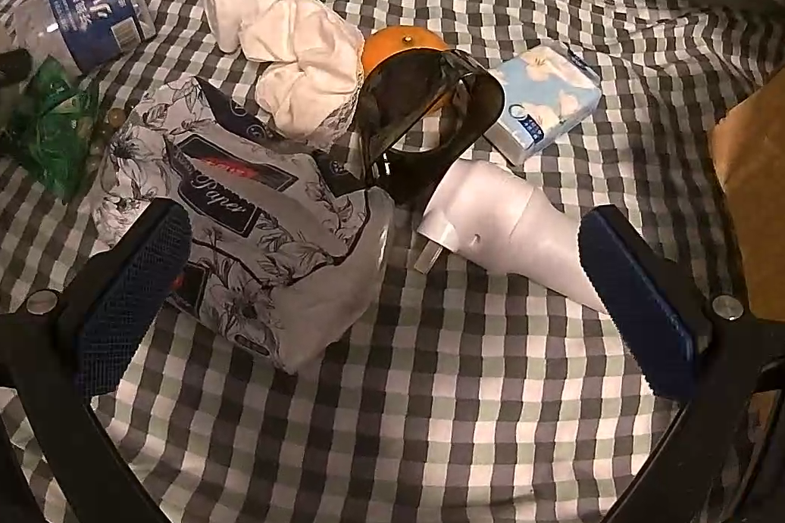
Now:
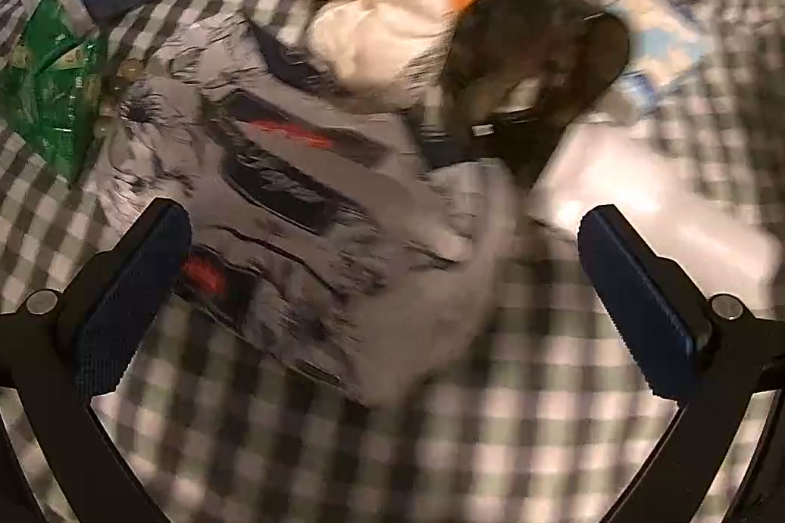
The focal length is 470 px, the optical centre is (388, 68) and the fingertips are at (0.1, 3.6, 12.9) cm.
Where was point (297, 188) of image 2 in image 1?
[230, 204]
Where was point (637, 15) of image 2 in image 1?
[534, 67]
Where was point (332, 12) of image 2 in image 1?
[273, 73]
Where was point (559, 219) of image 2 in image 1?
[441, 236]
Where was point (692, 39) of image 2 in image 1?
[587, 85]
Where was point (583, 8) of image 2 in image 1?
[469, 67]
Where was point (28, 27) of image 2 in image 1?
[33, 81]
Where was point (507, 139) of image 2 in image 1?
[407, 173]
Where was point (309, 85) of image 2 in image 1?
[250, 132]
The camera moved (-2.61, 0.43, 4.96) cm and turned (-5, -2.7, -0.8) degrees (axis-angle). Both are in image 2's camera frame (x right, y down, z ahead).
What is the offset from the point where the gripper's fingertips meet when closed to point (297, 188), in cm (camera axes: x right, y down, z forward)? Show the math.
In image 1: (230, 204)
Lens distortion: too large to triangulate
Depth ≈ 11.5 cm
Right of the camera = (x - centre x) * depth / focal length = (297 - 388) * 11.5 / 470 = -2.2 cm
Down from the camera = (y - centre y) * depth / focal length = (188 - 68) * 11.5 / 470 = 2.9 cm
Offset = (right, down, depth) - fingertips = (-2.2, 2.9, 11.5) - (0.1, 3.6, 12.9) = (-2.3, -0.7, -1.4) cm
Between the fingers? maybe
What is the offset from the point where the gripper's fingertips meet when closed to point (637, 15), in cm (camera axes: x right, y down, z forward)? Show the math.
In image 1: (534, 67)
Lens distortion: too large to triangulate
Depth ≈ 20.6 cm
Right of the camera ≈ 12.2 cm
Down from the camera ≈ -2.6 cm
Offset = (right, down, depth) - fingertips = (12.2, -2.6, 20.6) - (0.1, 3.6, 12.9) = (12.1, -6.2, 7.7) cm
Between the fingers? no
